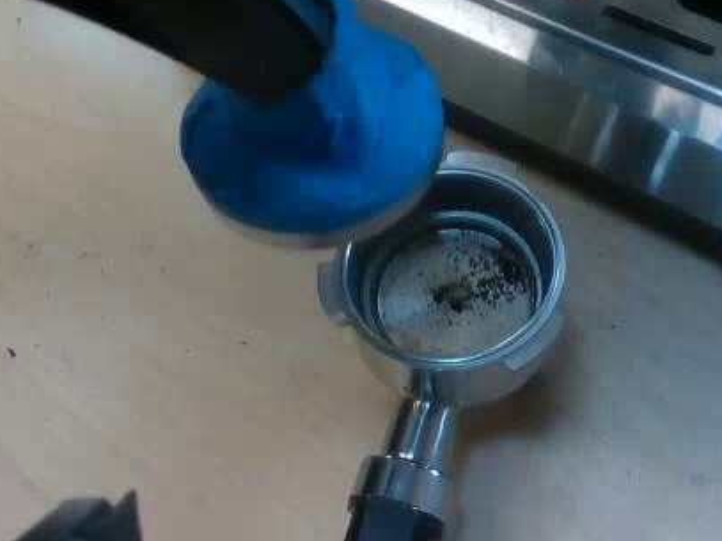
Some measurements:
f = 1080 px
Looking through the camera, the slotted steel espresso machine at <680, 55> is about 0.319 metres away.
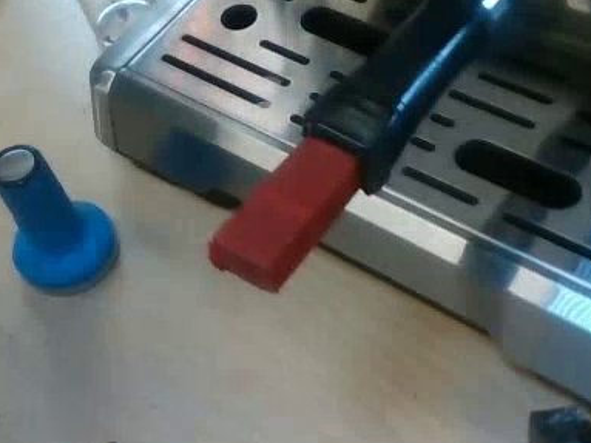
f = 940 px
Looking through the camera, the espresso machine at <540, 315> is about 0.365 metres away.
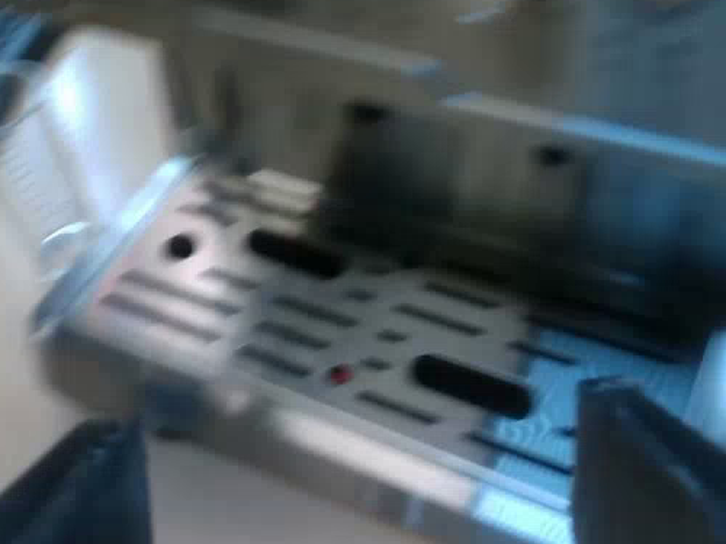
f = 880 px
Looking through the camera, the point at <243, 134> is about 0.450 metres away.
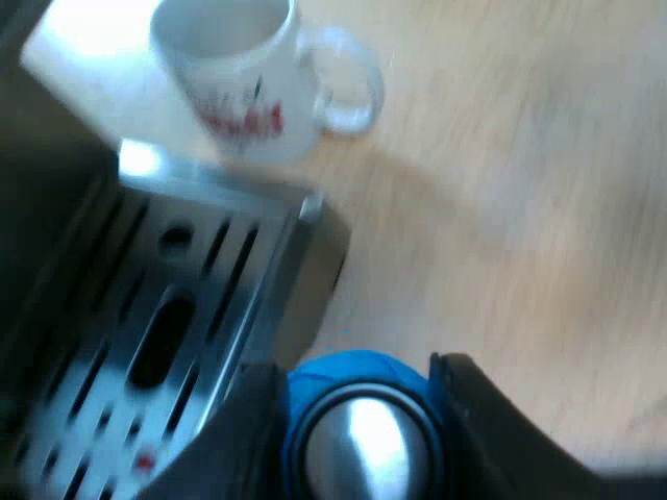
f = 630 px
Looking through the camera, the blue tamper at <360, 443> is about 0.093 metres away.
